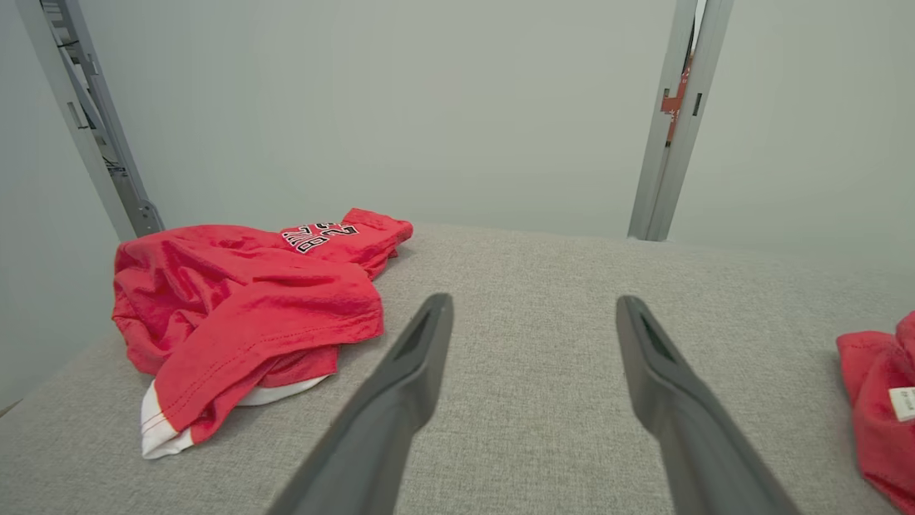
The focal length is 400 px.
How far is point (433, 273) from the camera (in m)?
0.36
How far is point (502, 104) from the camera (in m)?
0.67
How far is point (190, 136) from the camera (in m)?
0.73
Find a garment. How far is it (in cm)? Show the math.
Location: (242, 300)
Edge pixels: (127, 351), (378, 296)
Span in pixels = √((378 - 127)² + (351 - 296)²) = 257 px
Physical span ≈ 15.3 cm
Depth = focal length × physical span / span in pixels = 400 × 15.3 / 257 = 23.8 cm
